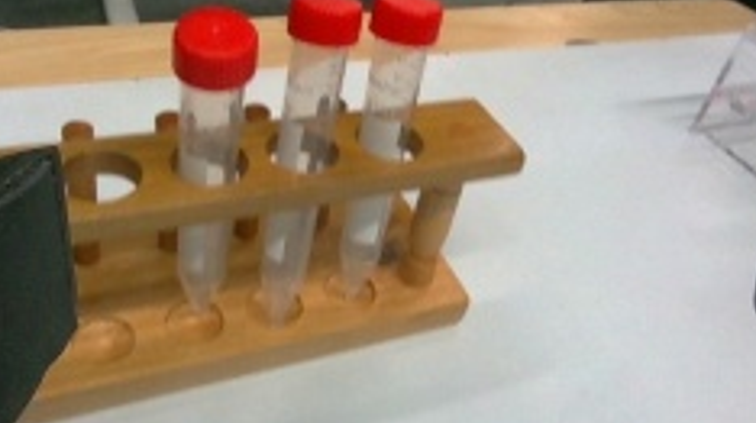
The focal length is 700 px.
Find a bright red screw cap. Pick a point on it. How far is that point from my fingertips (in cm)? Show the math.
Where the fingertips would meet: at (408, 196), depth ≈ 11.4 cm
Bright red screw cap: at (214, 30), depth ≈ 17.2 cm
Ahead = object depth - fingertip depth = 17.2 - 11.4 = 5.8 cm
Right of the fingertips ≈ -4.2 cm
Down from the fingertips ≈ -3.7 cm
Straight-line distance = √(ahead² + right² + down²) = √(5.8² + (-4.2)² + (-3.7)²) = 8.1 cm
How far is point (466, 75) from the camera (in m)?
0.45
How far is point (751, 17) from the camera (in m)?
0.67
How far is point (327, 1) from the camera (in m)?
0.20
